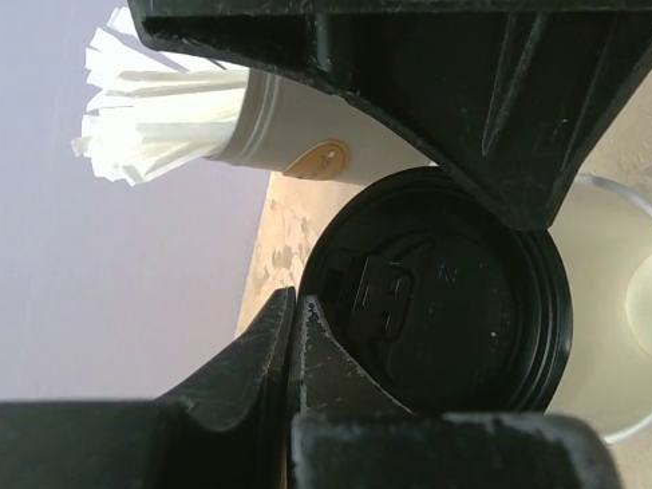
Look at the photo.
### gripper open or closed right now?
The gripper is open.

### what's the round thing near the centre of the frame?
It's a black plastic lid, like one for a drink cup.

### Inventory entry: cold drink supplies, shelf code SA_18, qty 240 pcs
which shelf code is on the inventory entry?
The shelf code is SA_18.

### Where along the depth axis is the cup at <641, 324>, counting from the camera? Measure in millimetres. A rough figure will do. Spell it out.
Two hundred fifty-five millimetres.

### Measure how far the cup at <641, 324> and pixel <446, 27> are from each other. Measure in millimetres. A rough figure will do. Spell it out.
Two hundred fourteen millimetres.

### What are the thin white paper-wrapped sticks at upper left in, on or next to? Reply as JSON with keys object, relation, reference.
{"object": "thin white paper-wrapped sticks", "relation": "in", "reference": "pale cup"}

